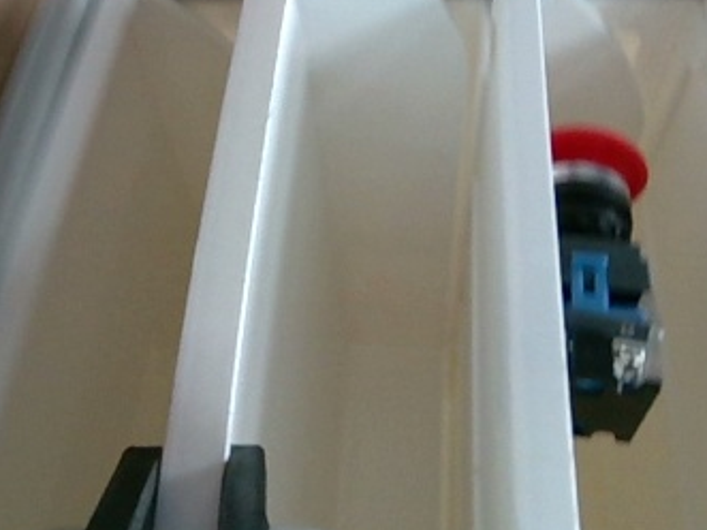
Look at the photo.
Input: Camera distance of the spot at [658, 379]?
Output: 7.8 inches.
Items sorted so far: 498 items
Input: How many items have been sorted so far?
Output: So far, 498 items have been sorted.
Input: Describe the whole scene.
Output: The view looks down into pale, white-walled bins or compartments set side by side. The one on the right holds a push-button switch with a red cap and a black and blue body, while the middle one looks empty. Two dark gripper fingers show at the bottom edge, on either side of one of the walls.
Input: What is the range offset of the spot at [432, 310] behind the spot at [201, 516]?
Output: 7.3 inches.
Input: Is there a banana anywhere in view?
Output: No, there is no banana in view.
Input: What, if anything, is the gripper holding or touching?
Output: Its two dark fingers are on either side of a pale bin wall, but it isn't clear whether they are touching it.
